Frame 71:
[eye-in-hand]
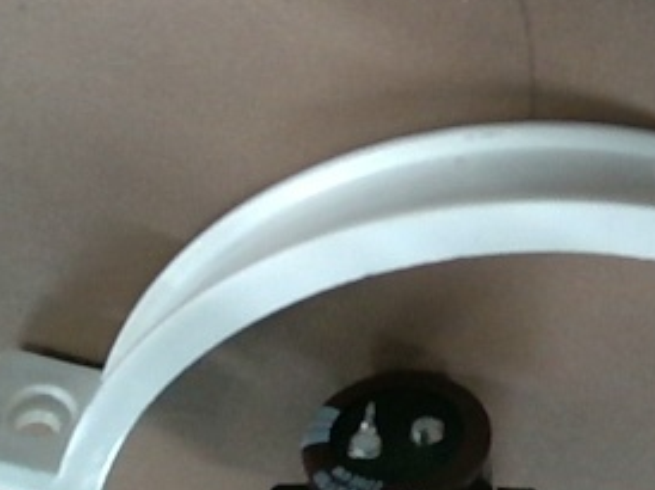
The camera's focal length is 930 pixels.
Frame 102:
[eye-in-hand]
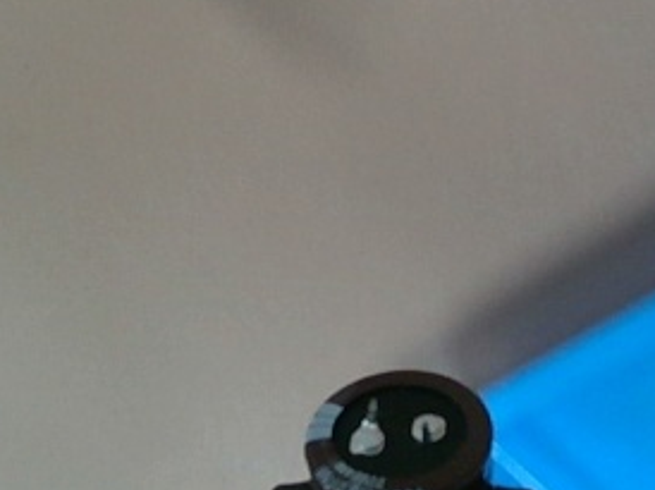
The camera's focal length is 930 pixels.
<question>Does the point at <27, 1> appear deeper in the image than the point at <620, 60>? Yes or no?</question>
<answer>Yes</answer>
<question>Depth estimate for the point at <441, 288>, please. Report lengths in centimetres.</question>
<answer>34.1 cm</answer>
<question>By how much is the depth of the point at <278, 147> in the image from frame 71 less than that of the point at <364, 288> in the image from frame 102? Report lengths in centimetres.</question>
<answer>21.2 cm</answer>
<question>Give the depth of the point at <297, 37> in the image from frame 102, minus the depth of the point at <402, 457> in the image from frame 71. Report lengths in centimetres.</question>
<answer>15.8 cm</answer>
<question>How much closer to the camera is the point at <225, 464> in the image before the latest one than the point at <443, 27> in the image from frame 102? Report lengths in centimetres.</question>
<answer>10.0 cm</answer>
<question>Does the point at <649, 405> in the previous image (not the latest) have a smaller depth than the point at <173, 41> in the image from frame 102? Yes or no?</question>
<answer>Yes</answer>
